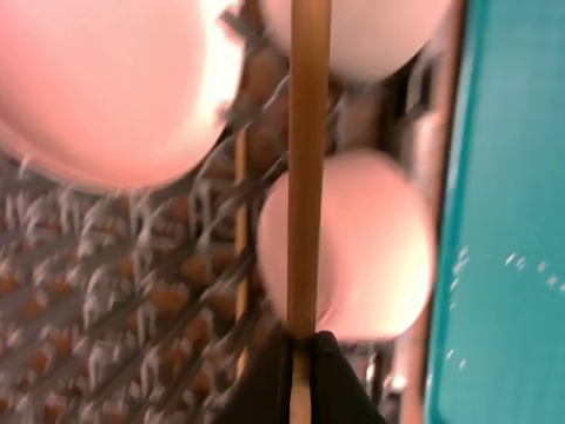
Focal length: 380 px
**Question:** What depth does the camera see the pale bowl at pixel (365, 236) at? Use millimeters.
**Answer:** 186

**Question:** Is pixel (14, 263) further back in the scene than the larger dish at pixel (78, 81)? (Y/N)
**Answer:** Y

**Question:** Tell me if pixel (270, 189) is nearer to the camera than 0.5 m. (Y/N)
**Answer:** Y

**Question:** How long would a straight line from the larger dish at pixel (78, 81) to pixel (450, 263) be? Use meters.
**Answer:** 0.278

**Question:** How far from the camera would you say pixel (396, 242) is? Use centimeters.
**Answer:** 18.7

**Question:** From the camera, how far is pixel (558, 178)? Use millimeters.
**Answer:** 274

